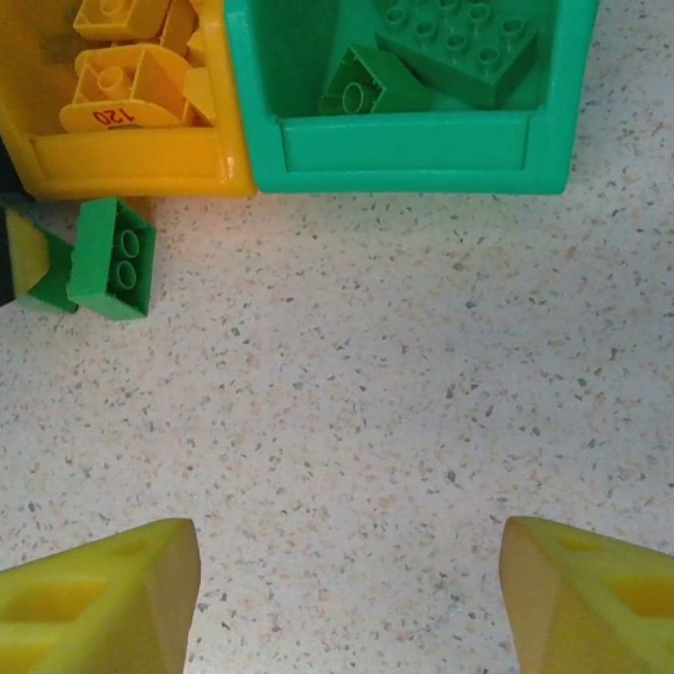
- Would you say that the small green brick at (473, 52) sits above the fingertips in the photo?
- Yes
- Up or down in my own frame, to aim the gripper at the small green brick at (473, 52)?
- Up
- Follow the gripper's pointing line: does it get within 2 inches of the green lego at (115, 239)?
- No
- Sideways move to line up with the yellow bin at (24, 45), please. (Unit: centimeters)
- Left: 14.4 centimeters
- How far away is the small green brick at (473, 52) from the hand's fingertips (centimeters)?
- Approx. 21.5 centimeters
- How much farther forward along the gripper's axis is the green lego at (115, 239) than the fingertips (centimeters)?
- Approx. 17.4 centimeters
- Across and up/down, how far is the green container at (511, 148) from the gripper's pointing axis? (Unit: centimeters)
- Right: 5.8 centimeters, then up: 4.8 centimeters
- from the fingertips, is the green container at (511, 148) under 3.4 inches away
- No
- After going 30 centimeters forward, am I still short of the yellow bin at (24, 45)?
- No
